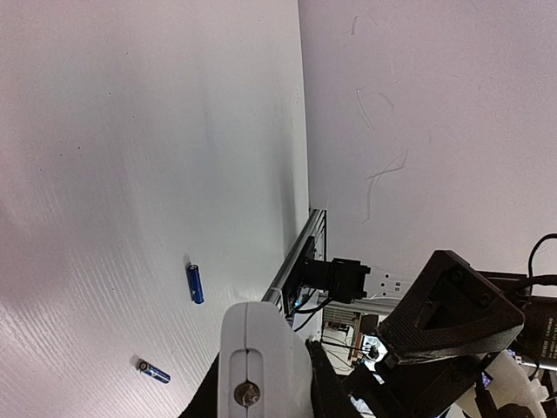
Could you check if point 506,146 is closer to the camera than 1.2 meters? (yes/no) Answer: yes
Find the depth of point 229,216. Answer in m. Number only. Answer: 0.351
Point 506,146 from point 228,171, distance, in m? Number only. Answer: 0.598
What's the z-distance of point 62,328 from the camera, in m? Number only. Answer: 0.149
